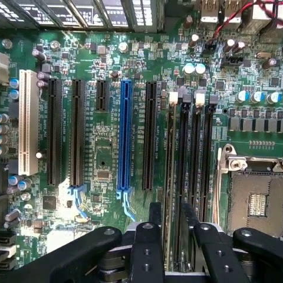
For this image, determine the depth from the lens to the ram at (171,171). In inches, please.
About 8 in
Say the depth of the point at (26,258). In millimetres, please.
About 210 mm
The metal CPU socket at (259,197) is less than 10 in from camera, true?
Yes
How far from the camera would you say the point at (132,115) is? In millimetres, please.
About 198 mm
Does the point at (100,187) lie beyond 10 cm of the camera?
Yes
